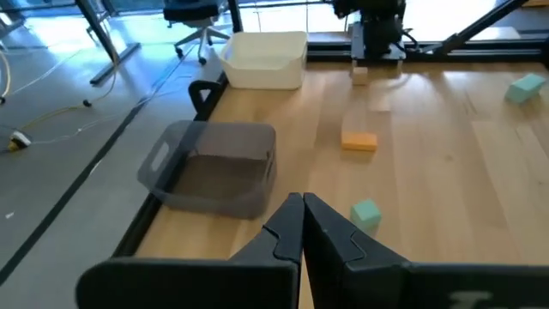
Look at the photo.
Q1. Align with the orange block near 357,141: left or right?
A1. right

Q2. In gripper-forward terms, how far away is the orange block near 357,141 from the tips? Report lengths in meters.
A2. ~0.391 m

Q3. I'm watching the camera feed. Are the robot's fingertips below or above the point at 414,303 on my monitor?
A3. above

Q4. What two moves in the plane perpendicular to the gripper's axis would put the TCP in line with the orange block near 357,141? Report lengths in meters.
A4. right: 0.135 m, then down: 0.089 m

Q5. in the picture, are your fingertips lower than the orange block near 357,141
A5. yes

